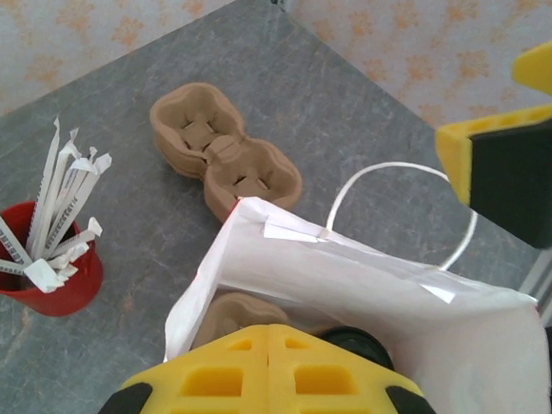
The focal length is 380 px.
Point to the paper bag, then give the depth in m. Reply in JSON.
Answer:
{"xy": [373, 298], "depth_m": 0.334}

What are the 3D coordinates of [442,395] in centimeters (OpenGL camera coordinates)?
(13.4, -15.3, -30.7)

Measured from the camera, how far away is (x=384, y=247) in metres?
0.54

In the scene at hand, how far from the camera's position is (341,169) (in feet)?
1.94

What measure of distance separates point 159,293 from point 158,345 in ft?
0.20

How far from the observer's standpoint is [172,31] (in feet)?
2.18

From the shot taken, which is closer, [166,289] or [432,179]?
[166,289]

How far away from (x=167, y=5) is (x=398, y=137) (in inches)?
17.73

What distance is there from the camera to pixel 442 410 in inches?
11.89

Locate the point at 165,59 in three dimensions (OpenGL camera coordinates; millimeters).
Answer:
(-190, 253, -631)

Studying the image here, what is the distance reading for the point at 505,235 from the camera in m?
0.59

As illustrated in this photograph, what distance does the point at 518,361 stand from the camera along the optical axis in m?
0.25

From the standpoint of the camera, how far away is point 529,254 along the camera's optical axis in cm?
58.2

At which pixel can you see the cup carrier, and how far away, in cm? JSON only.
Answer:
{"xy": [220, 155], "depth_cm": 45.6}

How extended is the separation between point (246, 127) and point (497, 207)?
0.47 metres

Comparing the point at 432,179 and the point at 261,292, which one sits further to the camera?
the point at 432,179

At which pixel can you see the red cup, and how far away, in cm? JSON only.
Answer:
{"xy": [58, 303], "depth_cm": 38.7}

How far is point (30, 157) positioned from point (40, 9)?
7.73 inches

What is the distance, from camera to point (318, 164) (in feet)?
1.93

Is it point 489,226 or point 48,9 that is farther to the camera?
point 489,226
